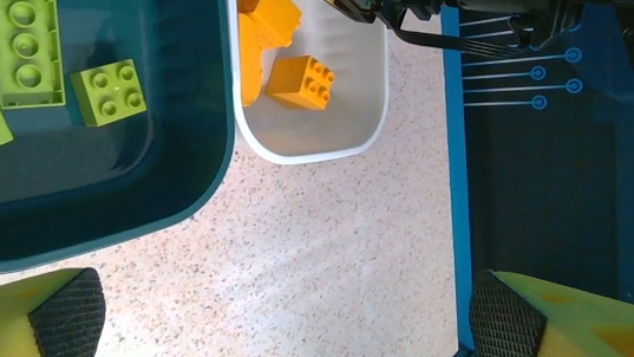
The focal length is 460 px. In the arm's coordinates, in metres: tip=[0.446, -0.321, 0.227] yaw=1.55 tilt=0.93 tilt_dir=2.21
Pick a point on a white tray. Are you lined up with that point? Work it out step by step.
White tray: at (309, 151)
Where the gripper would land if it went straight down: (1, 202)
Offset right in the image ≈ 0.179 m
Offset up in the image ≈ 0.025 m
Image right, in the arm's axes = (cos(yaw), sin(yaw)) = (cos(1.55), sin(1.55)) = (0.021, 1.000)
Image up, in the arm's axes = (-sin(yaw), cos(yaw)) = (-1.000, 0.021)
Move = offset right × image right + offset up × image up = 0.179 × (0.021, 1.000) + 0.025 × (-1.000, 0.021) = (-0.021, 0.180) m
New position = tip + move = (0.446, -0.321) + (-0.021, 0.180) = (0.425, -0.141) m
Distance to move = √((-0.021)² + 0.180²) = 0.181 m
Lined up (within 0.02 m)? 0.181 ≥ 0.02, so no
